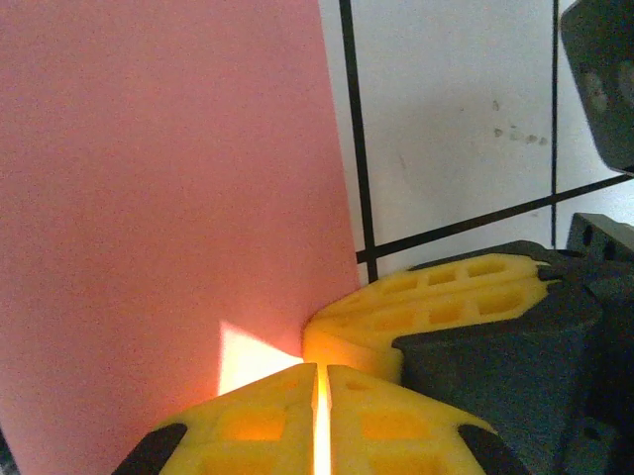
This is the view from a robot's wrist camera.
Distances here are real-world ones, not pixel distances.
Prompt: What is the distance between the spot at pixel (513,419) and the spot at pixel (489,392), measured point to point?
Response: Approx. 0.008 meters.

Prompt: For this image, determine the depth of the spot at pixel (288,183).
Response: Approx. 0.106 meters.

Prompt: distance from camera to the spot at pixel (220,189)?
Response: Approx. 0.096 meters.

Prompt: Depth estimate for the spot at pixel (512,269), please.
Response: Approx. 0.102 meters.

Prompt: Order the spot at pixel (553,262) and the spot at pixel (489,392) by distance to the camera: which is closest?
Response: The spot at pixel (489,392).

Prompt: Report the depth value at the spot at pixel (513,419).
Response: Approx. 0.079 meters.

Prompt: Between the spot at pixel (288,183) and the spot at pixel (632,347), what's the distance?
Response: Approx. 0.083 meters.

